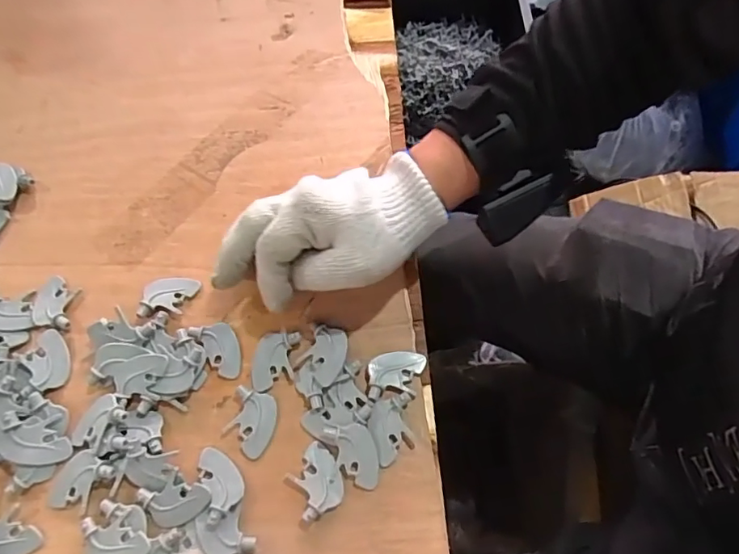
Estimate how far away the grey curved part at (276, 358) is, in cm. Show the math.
Edges: (279, 332), (267, 391)
True size ~ 4.5 cm
Size in pixels = sqrt((279 - 267)**2 + (391 - 332)**2) = 60 px
Focal length ~ 520 px
Depth = focal length * true size / size in pixels = 520 * 4.5 / 60 = 39.0 cm
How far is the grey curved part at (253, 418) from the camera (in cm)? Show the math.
Edges: (268, 393), (246, 457)
True size ~ 4.8 cm
Size in pixels = sqrt((268 - 246)**2 + (457 - 393)**2) = 68 px
Depth = focal length * true size / size in pixels = 520 * 4.8 / 68 = 36.7 cm
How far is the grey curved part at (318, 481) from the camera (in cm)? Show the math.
Edges: (310, 444), (334, 508)
True size ~ 4.7 cm
Size in pixels = sqrt((334 - 310)**2 + (508 - 444)**2) = 68 px
Depth = focal length * true size / size in pixels = 520 * 4.7 / 68 = 35.9 cm
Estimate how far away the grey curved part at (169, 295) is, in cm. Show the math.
Edges: (141, 297), (199, 291)
True size ~ 4.5 cm
Size in pixels = sqrt((199 - 141)**2 + (297 - 291)**2) = 58 px
Depth = focal length * true size / size in pixels = 520 * 4.5 / 58 = 40.3 cm
